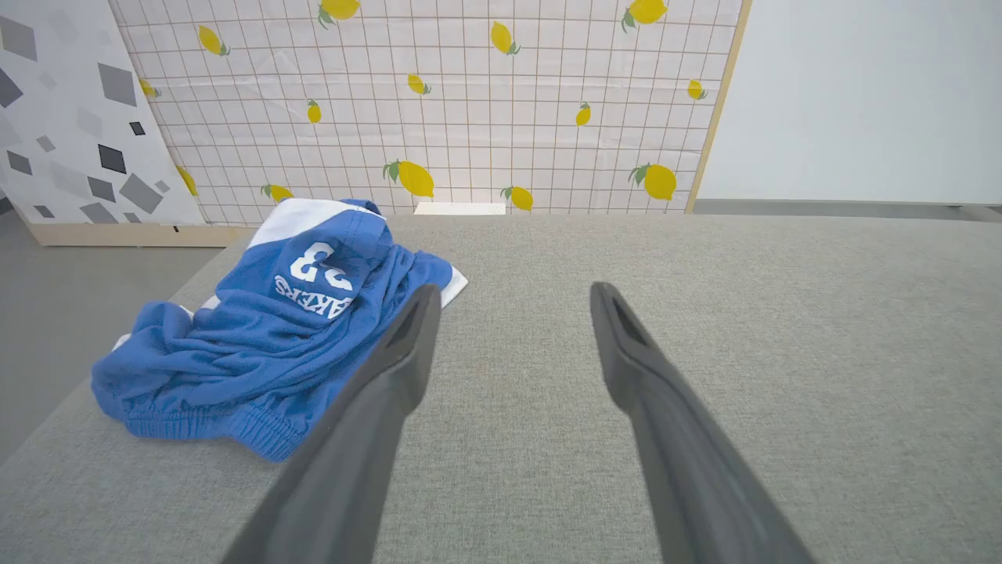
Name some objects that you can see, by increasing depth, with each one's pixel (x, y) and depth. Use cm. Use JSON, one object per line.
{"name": "lemon print panel", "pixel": [209, 39], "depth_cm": 73.7}
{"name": "lemon print panel", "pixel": [501, 37], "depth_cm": 74.3}
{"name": "white patterned panel", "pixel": [592, 106], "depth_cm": 81.4}
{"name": "lemon print panel", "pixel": [659, 182], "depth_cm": 90.7}
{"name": "lemon print panel", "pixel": [412, 177], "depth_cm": 90.8}
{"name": "lemon print panel", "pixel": [521, 198], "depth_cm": 93.5}

